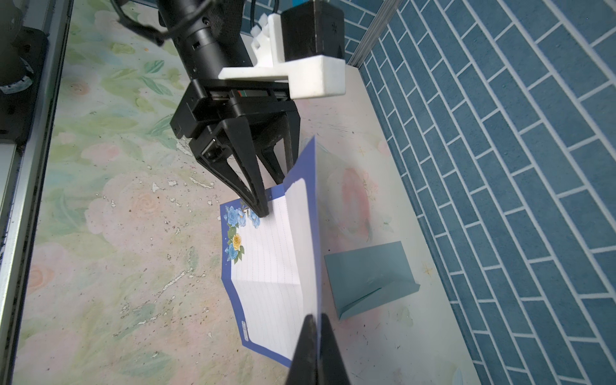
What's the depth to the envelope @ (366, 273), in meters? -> About 0.458 meters
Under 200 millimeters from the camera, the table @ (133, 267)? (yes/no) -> No
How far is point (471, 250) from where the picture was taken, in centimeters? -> About 50.6 centimeters
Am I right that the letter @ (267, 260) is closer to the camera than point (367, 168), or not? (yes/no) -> Yes
